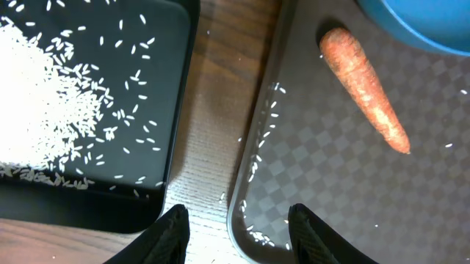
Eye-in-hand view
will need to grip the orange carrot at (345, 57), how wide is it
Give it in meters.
The orange carrot at (345, 57) is approximately 0.024 meters in width.
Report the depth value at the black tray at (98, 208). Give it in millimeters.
The black tray at (98, 208) is at a depth of 189 millimeters.
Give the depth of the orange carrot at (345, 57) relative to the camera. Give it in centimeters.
The orange carrot at (345, 57) is at a depth of 18.4 centimeters.
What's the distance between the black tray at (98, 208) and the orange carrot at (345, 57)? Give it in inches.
Measured in 3D, the distance from the black tray at (98, 208) to the orange carrot at (345, 57) is 9.0 inches.
